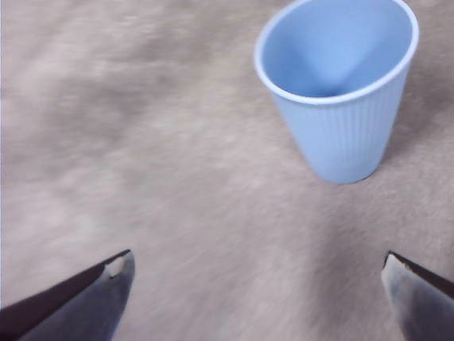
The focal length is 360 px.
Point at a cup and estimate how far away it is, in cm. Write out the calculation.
Pixel: (341, 104)
Edges: (269, 91), (402, 91)
Apparent size = 402 - 269 = 133 px
Physical size ≈ 6.9 cm
Distance from the camera = focal length * physical size / apparent size = 360 * 6.9 / 133 = 18.7 cm
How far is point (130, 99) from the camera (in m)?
0.369
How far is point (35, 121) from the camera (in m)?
0.393
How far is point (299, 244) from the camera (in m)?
0.253
